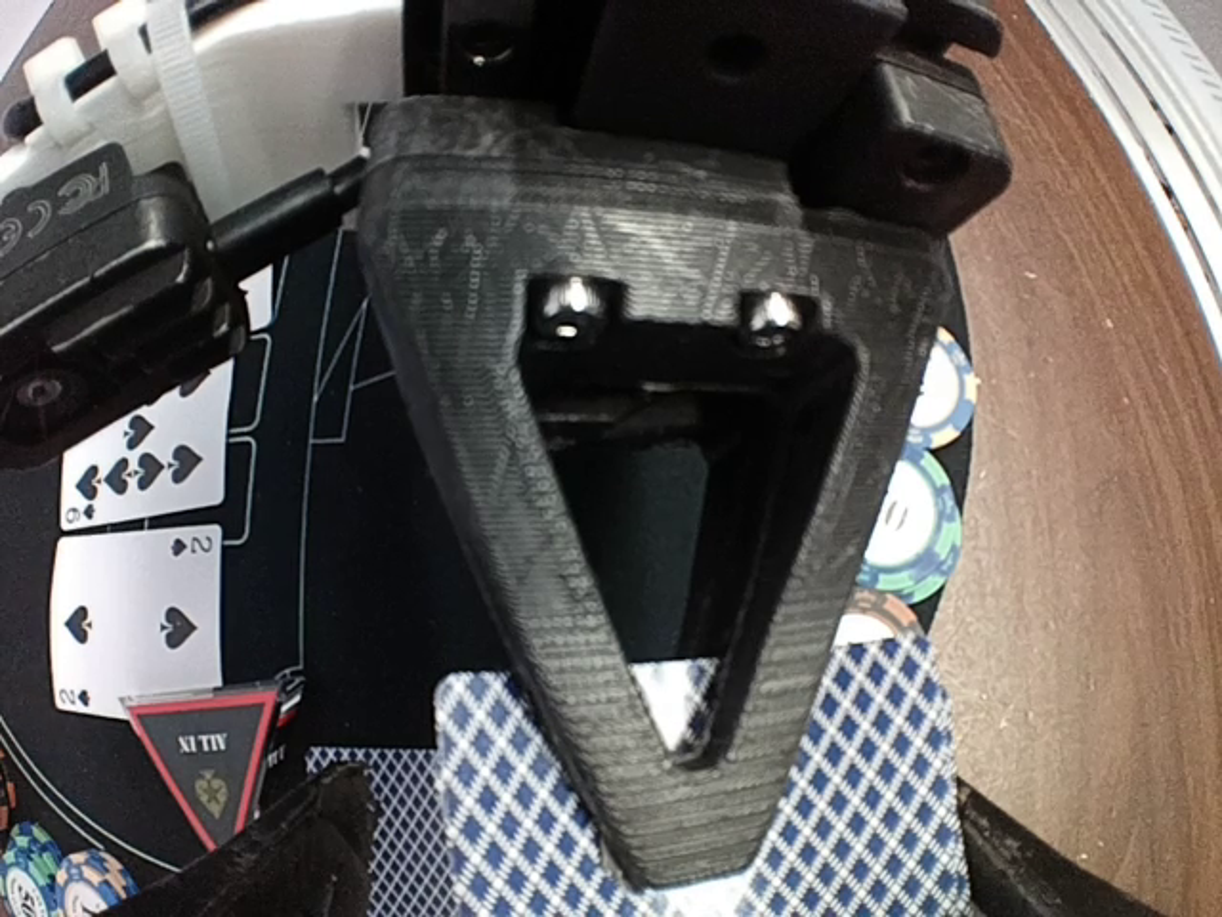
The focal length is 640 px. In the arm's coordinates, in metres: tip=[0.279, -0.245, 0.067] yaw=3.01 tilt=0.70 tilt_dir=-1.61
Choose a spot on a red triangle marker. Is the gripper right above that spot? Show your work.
Red triangle marker: pixel (205, 736)
Where the gripper would land: (634, 811)
Gap right in the picture ≈ -0.123 m
Gap up in the picture ≈ -0.006 m (measured parallel to the ground, though from here the point appears above the landing spot)
Picture right, in the arm's axes = (cos(yaw), sin(yaw)) = (cos(3.01), sin(3.01)) = (-0.991, 0.131)
Picture up, in the arm's axes = (-sin(yaw), cos(yaw)) = (-0.131, -0.991)
Move = gap right * picture right + gap up * picture up = -0.123 * (-0.991, 0.131) + (-0.006) * (-0.131, -0.991) = (0.123, -0.010) m
New position = tip + move = (0.279, -0.245) + (0.123, -0.010) = (0.402, -0.255) m
Length of the move = sqrt(0.123^2 + (-0.010)^2) = 0.123 m
Lined up (within 0.02 m)? 0.123 >= 0.02, so no
